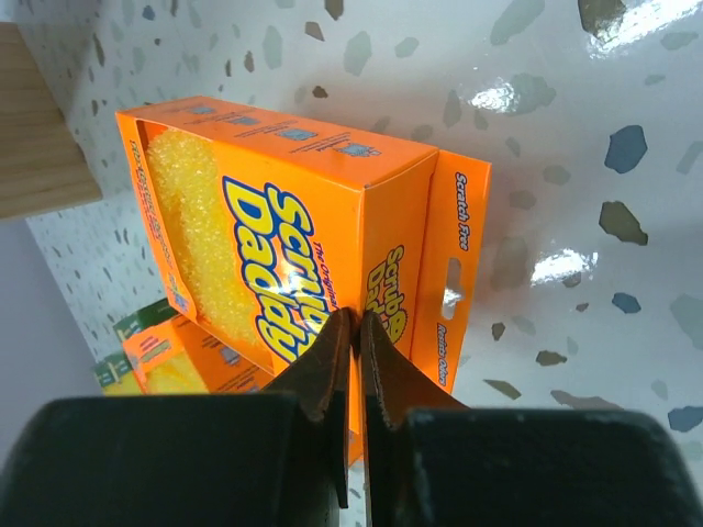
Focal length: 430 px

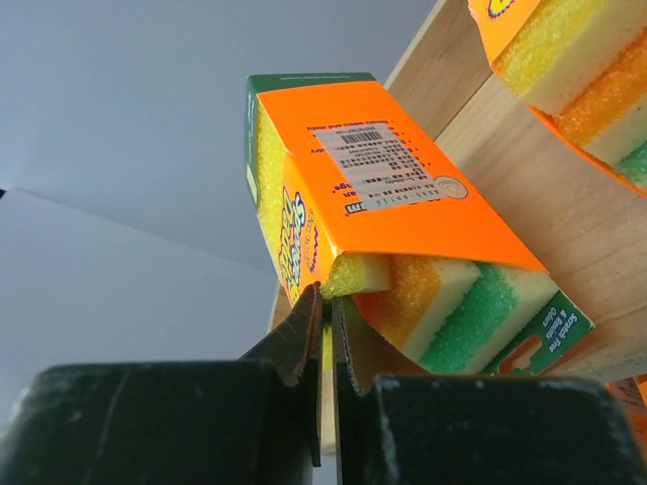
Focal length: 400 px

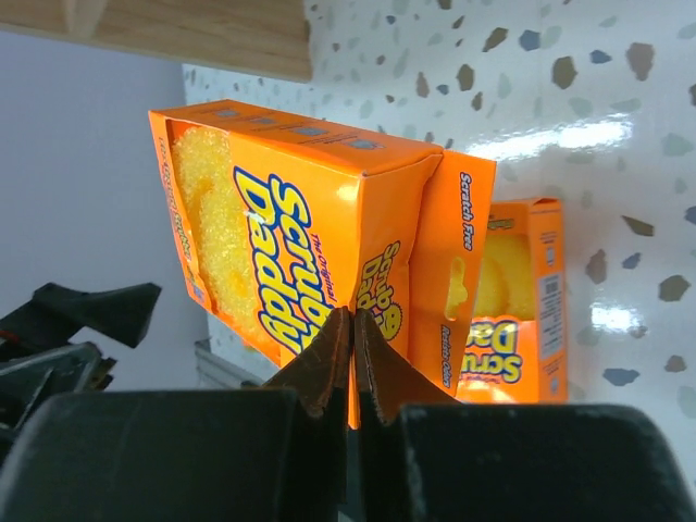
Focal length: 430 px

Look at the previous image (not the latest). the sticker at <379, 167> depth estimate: 14.7cm
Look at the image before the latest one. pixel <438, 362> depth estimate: 14.3cm
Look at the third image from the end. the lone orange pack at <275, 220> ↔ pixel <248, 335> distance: 6.7cm
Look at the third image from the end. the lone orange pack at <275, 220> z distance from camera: 14.5cm
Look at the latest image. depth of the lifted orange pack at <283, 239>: 15.0cm
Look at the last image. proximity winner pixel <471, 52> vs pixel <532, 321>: pixel <532, 321>
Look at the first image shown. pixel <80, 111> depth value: 41.1cm
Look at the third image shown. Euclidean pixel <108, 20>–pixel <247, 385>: 48.6cm
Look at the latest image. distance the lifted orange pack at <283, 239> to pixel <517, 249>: 15.8cm
